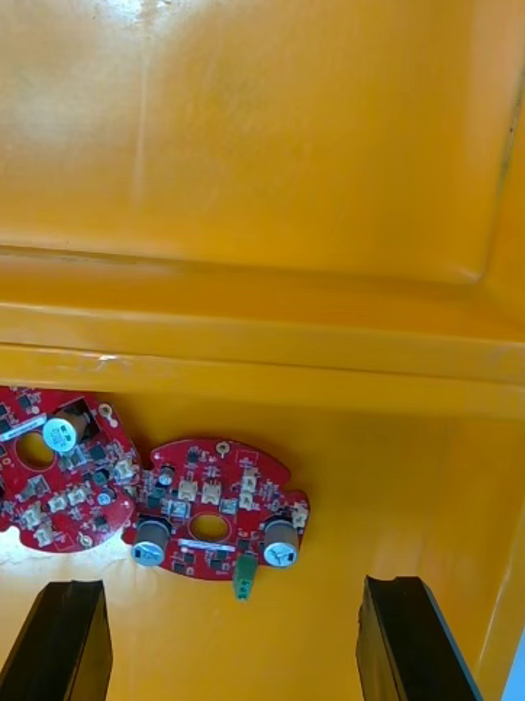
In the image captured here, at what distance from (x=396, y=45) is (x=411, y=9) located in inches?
0.55

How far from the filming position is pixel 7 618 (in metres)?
0.304

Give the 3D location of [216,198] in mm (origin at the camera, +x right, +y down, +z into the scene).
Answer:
(-19, -64, 237)

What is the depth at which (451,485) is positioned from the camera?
0.926ft

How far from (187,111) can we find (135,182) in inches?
1.41

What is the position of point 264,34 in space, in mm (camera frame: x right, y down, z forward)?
(1, -124, 217)

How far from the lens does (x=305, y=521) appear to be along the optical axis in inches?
10.87

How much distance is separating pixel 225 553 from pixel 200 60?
0.752 ft

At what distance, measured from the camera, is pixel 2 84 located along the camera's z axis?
21.7 cm

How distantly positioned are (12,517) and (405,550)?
0.200 metres

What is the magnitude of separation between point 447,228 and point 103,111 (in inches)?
6.00

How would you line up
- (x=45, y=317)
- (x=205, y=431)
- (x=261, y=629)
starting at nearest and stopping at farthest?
1. (x=45, y=317)
2. (x=205, y=431)
3. (x=261, y=629)

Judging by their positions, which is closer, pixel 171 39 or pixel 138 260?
pixel 171 39

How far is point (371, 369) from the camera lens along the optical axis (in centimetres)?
19.7

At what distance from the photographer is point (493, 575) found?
0.244m

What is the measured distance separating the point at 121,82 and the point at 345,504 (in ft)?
0.724

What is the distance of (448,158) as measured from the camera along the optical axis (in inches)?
9.36

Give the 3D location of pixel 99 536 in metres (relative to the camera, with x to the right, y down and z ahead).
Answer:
(-0.080, 0.090, 0.277)

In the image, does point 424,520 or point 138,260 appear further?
point 424,520

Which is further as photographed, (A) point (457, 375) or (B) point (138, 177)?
(B) point (138, 177)

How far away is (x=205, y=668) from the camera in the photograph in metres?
0.324

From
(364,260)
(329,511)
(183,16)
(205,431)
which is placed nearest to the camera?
(183,16)

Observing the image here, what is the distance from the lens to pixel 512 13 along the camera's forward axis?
0.221 metres
